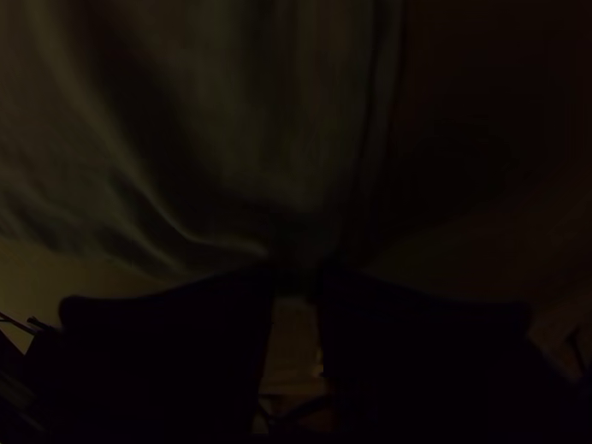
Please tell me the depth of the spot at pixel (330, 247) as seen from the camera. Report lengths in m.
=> ~0.109 metres.
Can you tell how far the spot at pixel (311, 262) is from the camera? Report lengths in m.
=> ~0.104 metres.
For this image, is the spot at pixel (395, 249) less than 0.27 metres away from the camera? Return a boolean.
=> True
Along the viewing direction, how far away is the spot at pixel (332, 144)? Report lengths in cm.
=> ~9.2 centimetres.
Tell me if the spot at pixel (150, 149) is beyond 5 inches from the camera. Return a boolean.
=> False
